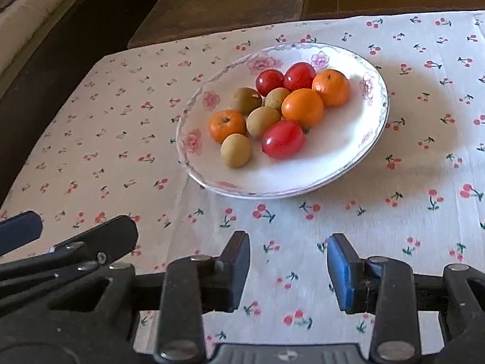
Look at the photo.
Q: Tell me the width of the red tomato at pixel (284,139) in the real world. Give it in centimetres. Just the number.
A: 4
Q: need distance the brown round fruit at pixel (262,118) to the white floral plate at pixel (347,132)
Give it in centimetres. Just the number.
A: 7
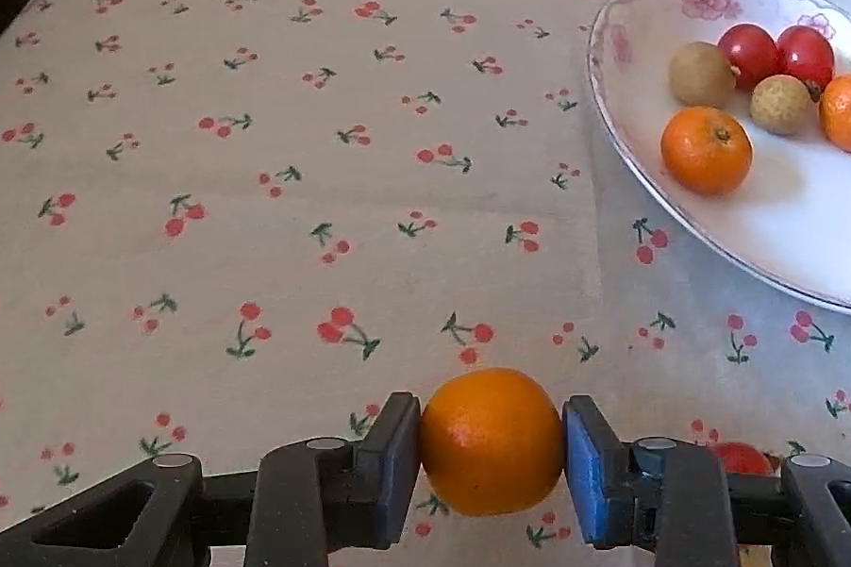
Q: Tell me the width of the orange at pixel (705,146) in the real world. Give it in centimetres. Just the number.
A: 3
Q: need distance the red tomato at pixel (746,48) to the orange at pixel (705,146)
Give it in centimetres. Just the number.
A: 7
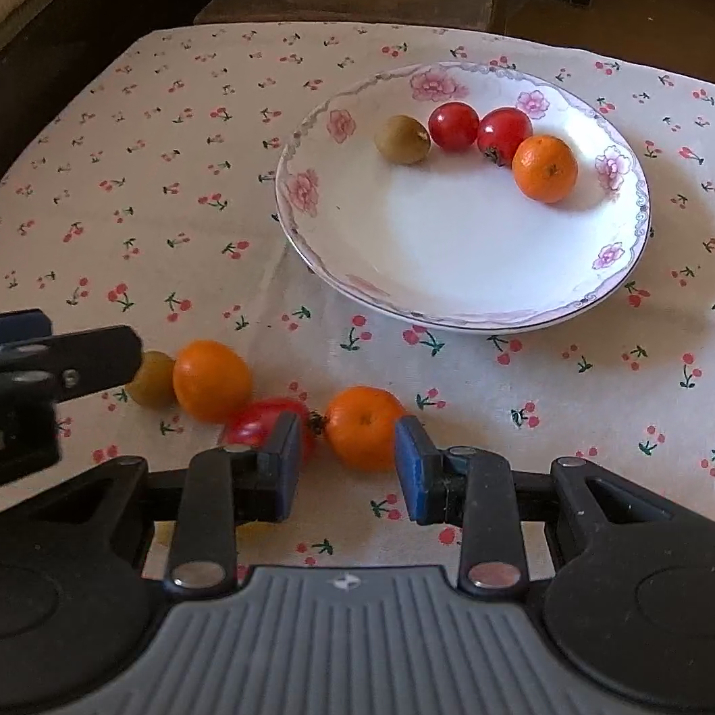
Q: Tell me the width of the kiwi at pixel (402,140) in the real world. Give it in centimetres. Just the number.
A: 3
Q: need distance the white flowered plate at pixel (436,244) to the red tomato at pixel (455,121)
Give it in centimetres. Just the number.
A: 7
